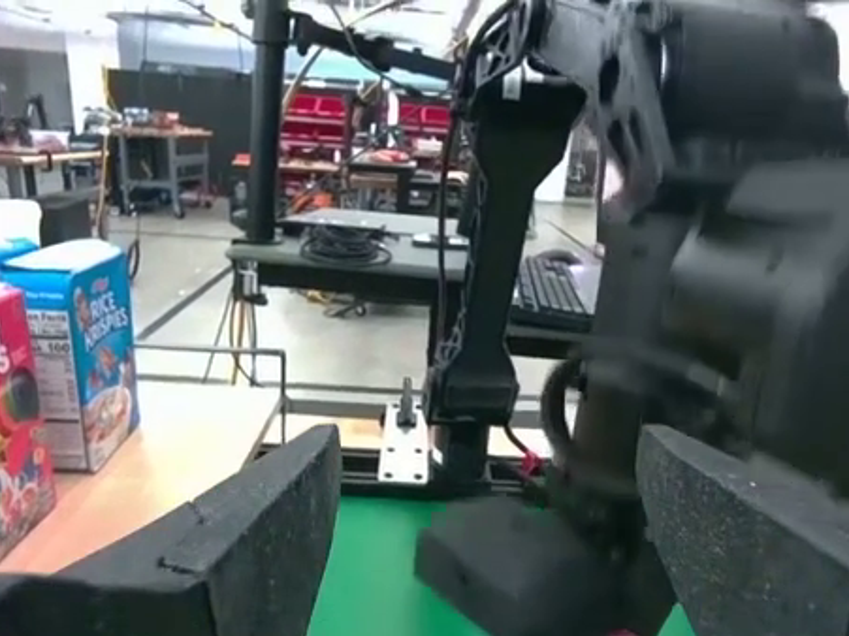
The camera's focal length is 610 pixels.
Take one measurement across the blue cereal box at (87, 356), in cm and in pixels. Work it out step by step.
True span: about 12.7 cm
Opposite edges: (55, 245), (114, 449)
Span in the image = sqrt((114 - 55)^2 + (449 - 245)^2) = 212 px
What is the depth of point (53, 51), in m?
4.596
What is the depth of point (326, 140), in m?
5.859
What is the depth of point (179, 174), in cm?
542.8
